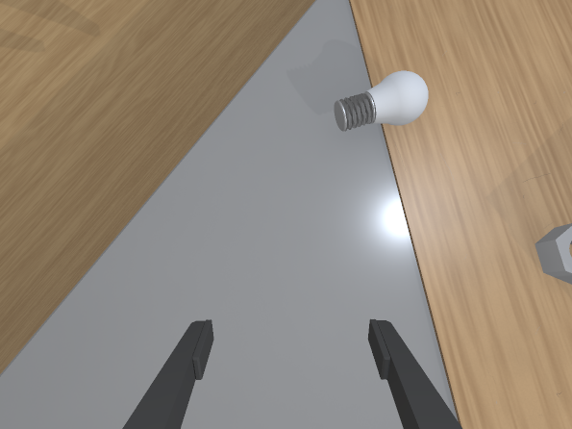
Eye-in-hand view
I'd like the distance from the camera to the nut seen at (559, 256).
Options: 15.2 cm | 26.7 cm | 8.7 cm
15.2 cm
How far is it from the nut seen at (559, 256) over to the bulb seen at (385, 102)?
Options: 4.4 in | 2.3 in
4.4 in
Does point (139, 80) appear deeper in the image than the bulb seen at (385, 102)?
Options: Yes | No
Yes
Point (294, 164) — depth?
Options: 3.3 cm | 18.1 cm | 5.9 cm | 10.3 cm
18.1 cm
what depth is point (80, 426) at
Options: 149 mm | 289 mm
149 mm
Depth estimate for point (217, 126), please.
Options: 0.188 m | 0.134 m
0.188 m
